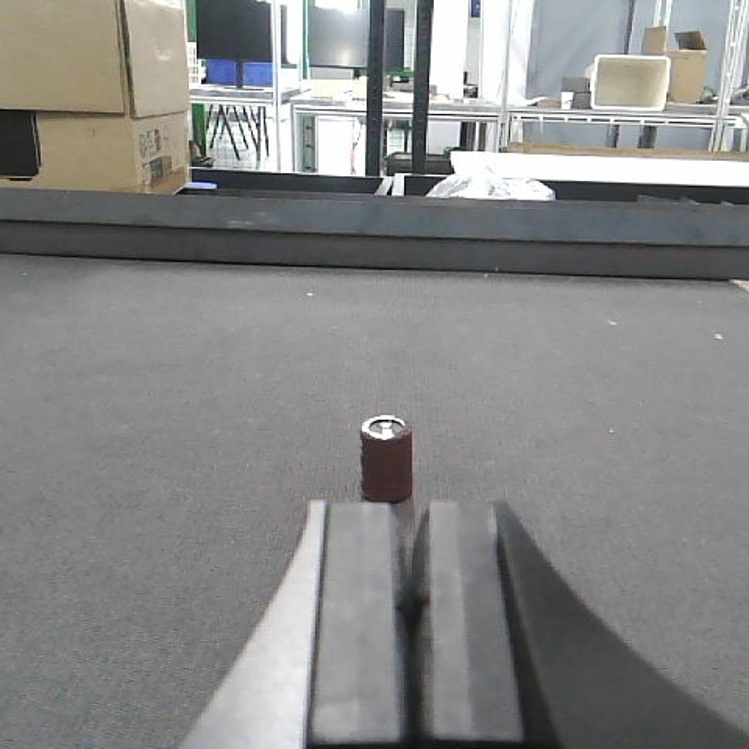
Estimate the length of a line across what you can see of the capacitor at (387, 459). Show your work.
Real size ≈ 2.9 cm
Edge pixels: (361, 459), (412, 459)
Size in the image = 412 - 361 = 51 px
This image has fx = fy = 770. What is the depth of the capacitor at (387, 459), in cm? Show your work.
Depth = focal length * real size / size in the image = 770 * 2.9 / 51 = 43.8 cm
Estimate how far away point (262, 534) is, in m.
0.41
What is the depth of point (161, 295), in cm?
78.3
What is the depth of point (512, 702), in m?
0.08
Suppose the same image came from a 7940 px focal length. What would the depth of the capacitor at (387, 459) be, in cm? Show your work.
Depth = focal length * real size / size in the image = 7940 * 2.9 / 51 = 451.5 cm
